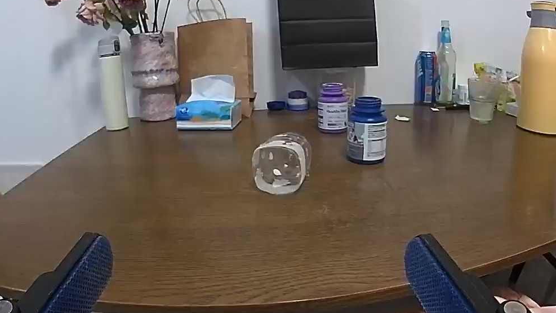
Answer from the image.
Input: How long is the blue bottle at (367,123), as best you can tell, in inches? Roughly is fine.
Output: About 4in
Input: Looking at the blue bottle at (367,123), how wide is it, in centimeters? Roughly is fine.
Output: About 6cm
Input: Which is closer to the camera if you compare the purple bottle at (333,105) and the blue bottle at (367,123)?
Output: The blue bottle
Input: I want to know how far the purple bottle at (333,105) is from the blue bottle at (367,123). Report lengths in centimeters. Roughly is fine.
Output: About 20cm
